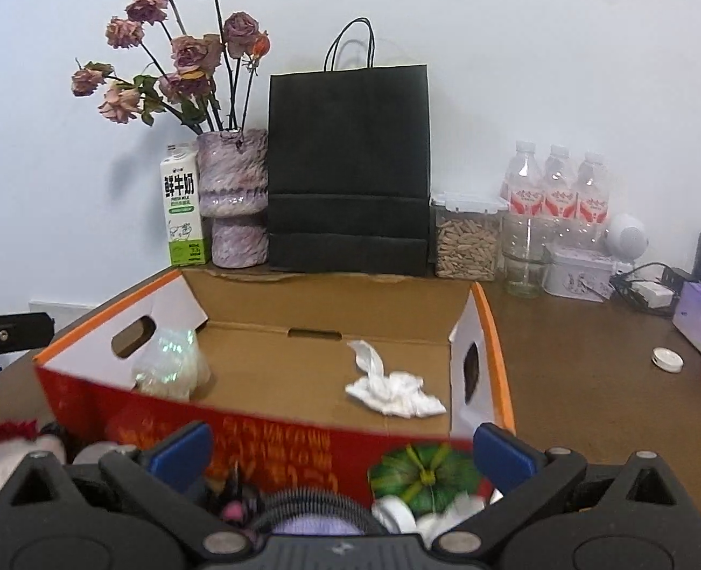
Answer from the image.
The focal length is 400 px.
Query: What's the camera depth reading for the crumpled tissue located at (395, 389) in cm? No need to be exact. Say it as you would aloud.
Result: Thirty centimetres.
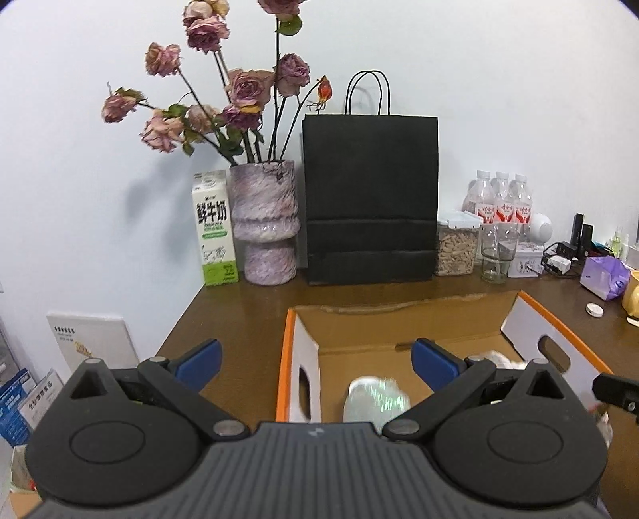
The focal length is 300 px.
Query: What's the camera depth reading for the tabletop located at (248, 319) in cm? No need to be exact. Say it as you would aloud.
Result: Forty-eight centimetres.
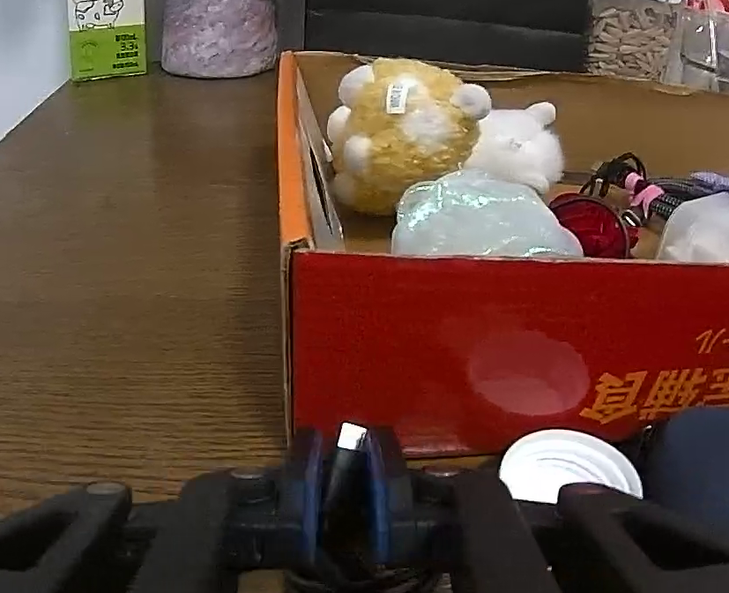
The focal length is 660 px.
Query: What's the camera depth reading for the white cap located at (568, 467) in cm? No need to be exact. Say it as you would aloud.
Result: Eighteen centimetres.
